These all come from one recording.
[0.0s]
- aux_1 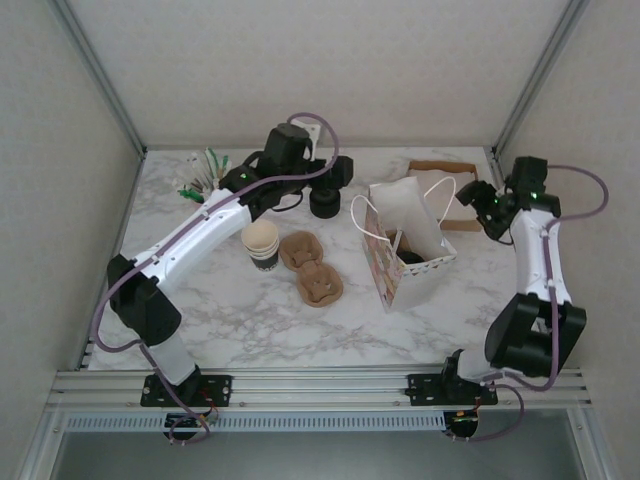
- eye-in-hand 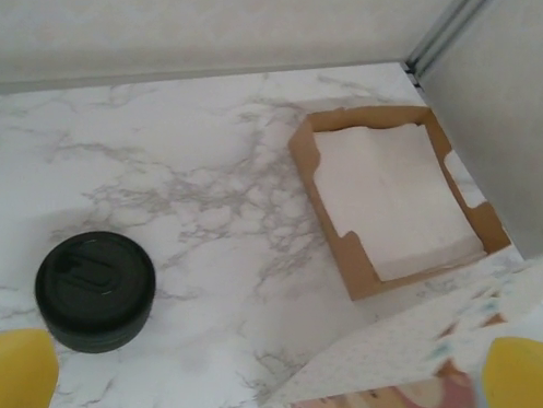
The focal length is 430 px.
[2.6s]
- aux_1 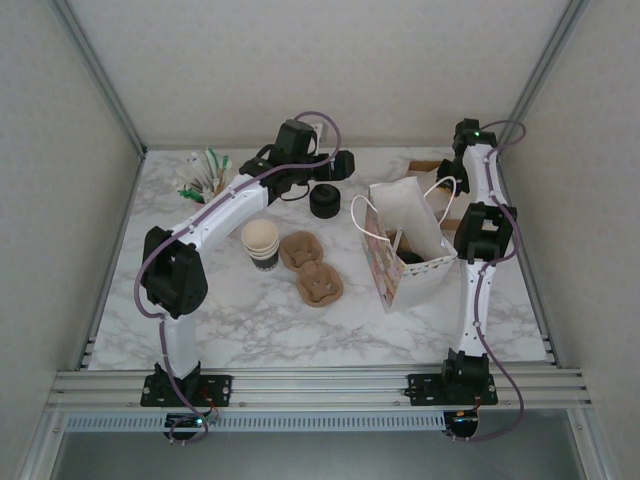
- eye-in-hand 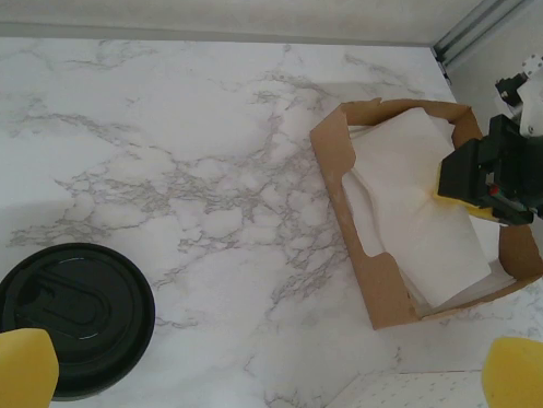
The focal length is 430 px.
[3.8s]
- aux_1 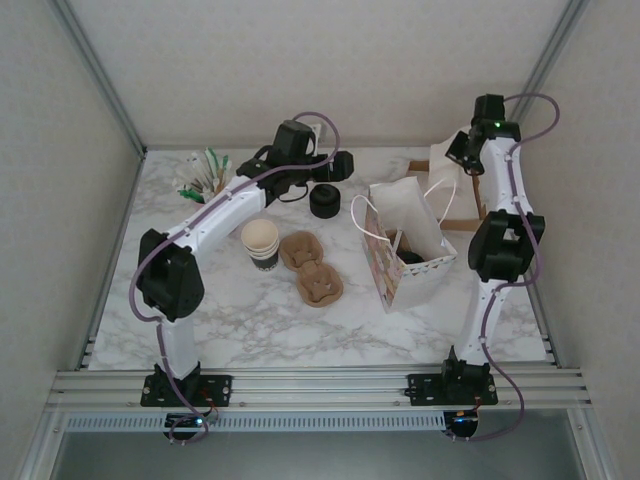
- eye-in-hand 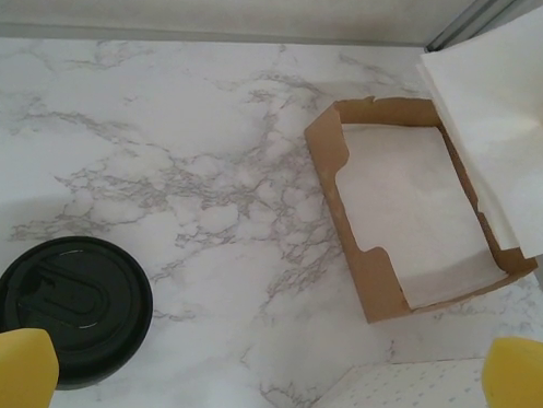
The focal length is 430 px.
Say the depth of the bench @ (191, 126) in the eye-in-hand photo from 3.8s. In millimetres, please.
396 mm
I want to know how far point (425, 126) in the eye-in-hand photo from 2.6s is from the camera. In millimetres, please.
459 mm
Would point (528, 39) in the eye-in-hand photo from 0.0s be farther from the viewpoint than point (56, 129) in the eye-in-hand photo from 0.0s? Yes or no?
yes
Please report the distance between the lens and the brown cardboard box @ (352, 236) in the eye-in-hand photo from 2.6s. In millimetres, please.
403 mm
